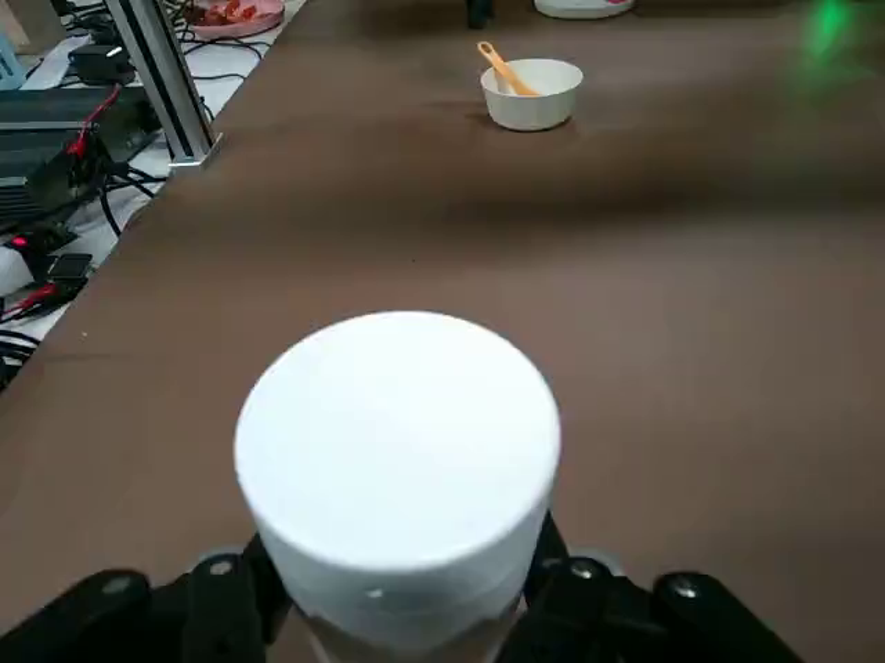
### Please work out how wide the round white cap is. Give it in millimeters. No need to be exact. Spell it out.
fifty-five millimetres

